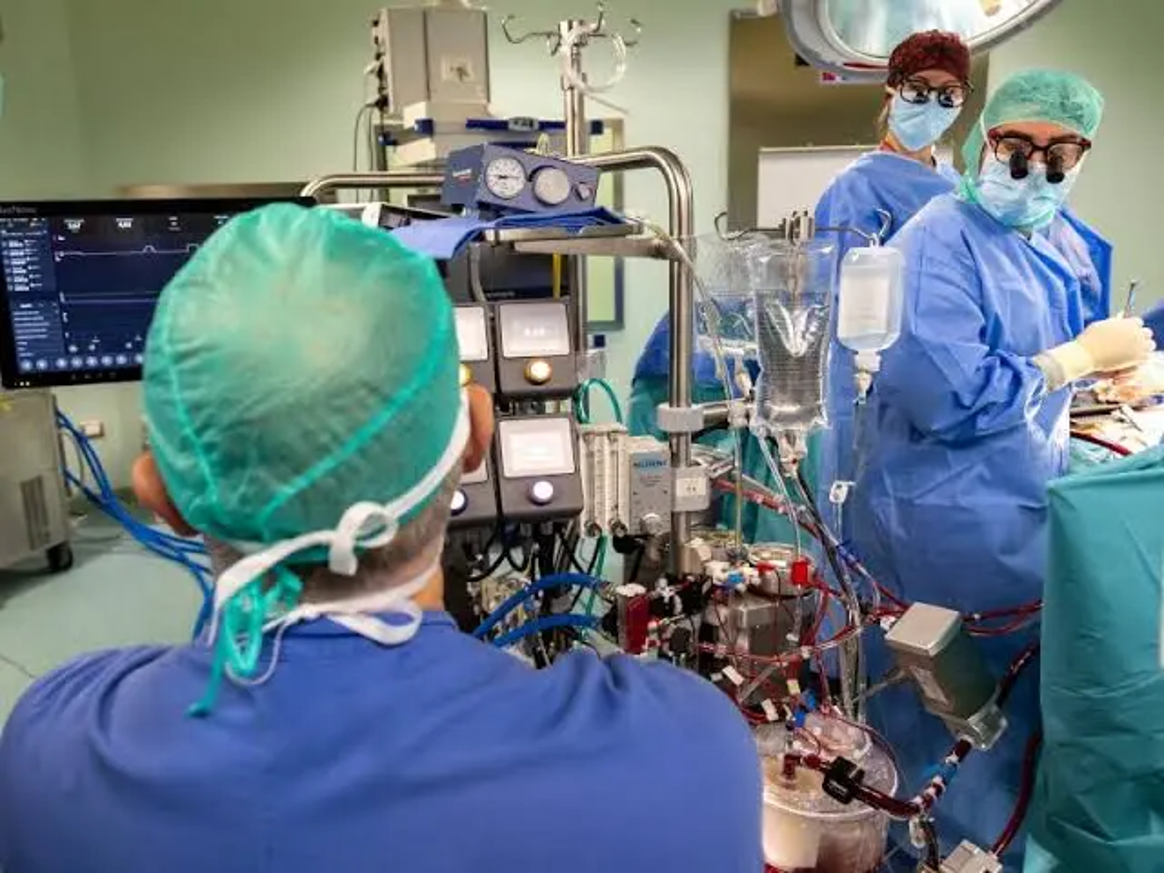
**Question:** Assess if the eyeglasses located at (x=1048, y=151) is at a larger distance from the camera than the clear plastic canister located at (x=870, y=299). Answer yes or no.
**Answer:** Yes

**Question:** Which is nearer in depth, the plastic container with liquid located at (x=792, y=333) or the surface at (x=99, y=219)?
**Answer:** The plastic container with liquid located at (x=792, y=333)

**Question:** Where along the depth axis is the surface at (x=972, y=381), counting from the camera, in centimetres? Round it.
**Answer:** 228 centimetres

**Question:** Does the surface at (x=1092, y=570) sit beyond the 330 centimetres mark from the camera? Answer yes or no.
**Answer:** No

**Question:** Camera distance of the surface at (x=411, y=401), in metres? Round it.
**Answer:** 1.33 metres

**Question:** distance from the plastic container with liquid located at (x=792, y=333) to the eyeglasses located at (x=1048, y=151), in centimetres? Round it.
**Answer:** 69 centimetres

